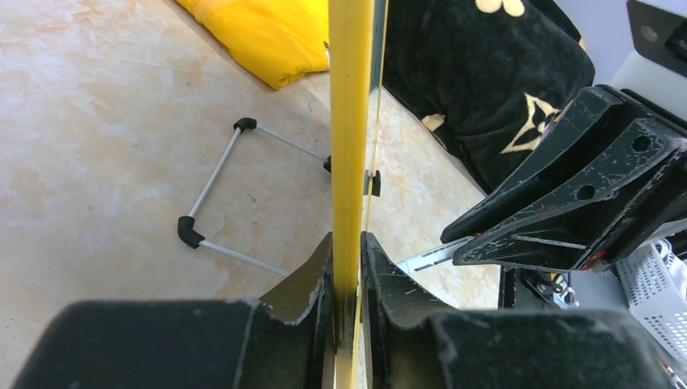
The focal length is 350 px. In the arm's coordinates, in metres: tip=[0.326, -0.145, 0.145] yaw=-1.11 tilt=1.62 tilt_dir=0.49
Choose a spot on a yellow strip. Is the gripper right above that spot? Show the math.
Yellow strip: pixel (354, 74)
Going straight down, the gripper lands at: (237, 343)
Gap right in the picture: about -0.048 m (as if seen from straight overhead; perspective puts the point's pixel right of the landing spot)
Gap up in the picture: about -0.030 m (as if seen from straight overhead; perspective puts the point's pixel above the landing spot)
Picture right, in the arm's axes = (cos(yaw), sin(yaw)) = (cos(-1.11), sin(-1.11)) = (0.445, -0.896)
Picture up, in the arm's axes = (-sin(yaw), cos(yaw)) = (0.896, 0.445)
Move = gap right * picture right + gap up * picture up = -0.048 * (0.445, -0.896) + (-0.030) * (0.896, 0.445) = (-0.048, 0.030) m
Target = tip + move = (0.326, -0.145) + (-0.048, 0.030) = (0.278, -0.115) m
Length of the move = sqrt((-0.048)^2 + 0.030^2) = 0.057 m
Lined up (within 0.02 m)? 0.057 >= 0.02, so no
